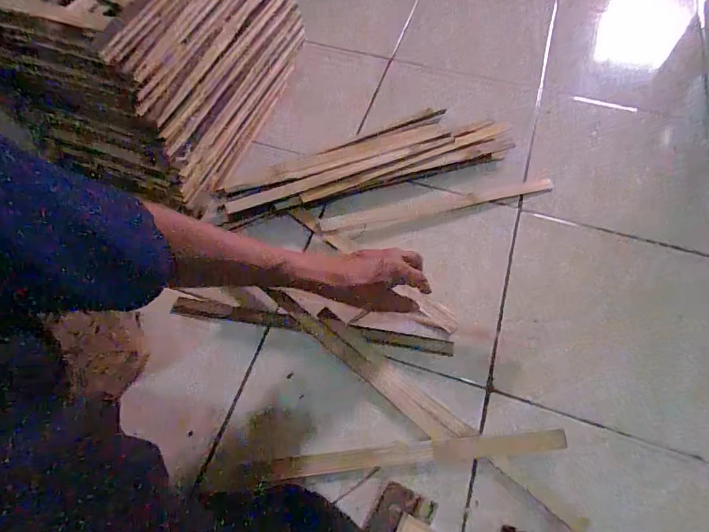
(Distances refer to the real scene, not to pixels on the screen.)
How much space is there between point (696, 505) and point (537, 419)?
7.94 inches

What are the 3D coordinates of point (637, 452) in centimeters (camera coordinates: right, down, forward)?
(33.8, 22.3, 50.2)

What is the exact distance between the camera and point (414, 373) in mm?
545

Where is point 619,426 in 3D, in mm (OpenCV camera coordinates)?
(325, 197, 515)

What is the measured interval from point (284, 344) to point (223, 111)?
1.089 ft

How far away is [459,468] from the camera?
481mm

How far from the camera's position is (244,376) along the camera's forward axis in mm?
549

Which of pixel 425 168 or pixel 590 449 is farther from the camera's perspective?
pixel 425 168

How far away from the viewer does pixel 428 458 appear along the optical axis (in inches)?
19.05

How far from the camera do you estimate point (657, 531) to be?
476mm

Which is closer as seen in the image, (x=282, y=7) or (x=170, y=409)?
(x=170, y=409)

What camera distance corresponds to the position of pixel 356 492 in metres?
0.473

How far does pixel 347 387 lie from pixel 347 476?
0.104m

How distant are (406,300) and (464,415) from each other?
160 mm

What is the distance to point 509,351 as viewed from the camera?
0.570m

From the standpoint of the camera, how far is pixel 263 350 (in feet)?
1.839

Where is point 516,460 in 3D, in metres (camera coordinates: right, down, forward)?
(0.186, 0.224, 0.483)

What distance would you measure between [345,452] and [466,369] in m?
0.183

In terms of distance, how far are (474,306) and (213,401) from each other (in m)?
0.366

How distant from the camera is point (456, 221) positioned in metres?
0.651

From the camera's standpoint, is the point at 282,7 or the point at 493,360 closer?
the point at 493,360
